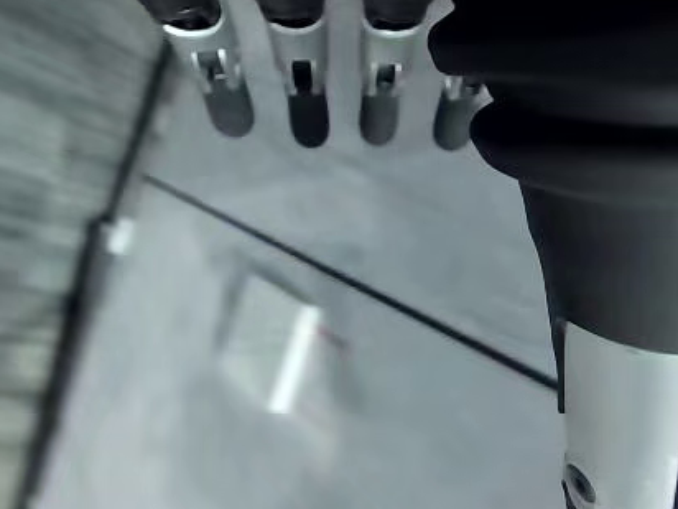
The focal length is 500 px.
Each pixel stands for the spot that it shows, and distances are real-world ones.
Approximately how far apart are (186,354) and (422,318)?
0.26 meters

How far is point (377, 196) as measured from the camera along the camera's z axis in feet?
1.12

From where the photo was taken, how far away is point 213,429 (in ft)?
1.36

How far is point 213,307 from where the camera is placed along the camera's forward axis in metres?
0.45

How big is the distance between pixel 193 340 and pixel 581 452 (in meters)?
0.42

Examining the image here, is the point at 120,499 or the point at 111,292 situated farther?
the point at 111,292

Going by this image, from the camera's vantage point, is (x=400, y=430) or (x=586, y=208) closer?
(x=586, y=208)

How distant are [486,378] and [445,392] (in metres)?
0.03

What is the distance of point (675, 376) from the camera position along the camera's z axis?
0.223 ft

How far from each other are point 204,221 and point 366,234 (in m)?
0.21

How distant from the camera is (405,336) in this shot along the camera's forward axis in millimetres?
302

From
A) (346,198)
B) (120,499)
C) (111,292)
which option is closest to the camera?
(346,198)

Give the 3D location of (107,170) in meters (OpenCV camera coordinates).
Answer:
(-0.297, -0.109, 0.648)

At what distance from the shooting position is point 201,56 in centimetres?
12.4

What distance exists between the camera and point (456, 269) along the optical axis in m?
0.29

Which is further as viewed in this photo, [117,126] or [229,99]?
[117,126]

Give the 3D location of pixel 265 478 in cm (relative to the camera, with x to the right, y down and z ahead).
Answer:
(-5.2, 15.9, 36.1)

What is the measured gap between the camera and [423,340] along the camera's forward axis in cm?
29.3

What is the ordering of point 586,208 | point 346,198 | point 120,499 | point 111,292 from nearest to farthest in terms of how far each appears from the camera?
1. point 586,208
2. point 346,198
3. point 120,499
4. point 111,292

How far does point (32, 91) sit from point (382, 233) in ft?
1.57

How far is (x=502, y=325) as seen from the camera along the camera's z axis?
26.1cm

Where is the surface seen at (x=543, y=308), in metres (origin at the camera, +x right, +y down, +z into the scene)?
(0.102, 0.027, 0.248)

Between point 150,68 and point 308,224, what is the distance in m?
0.40
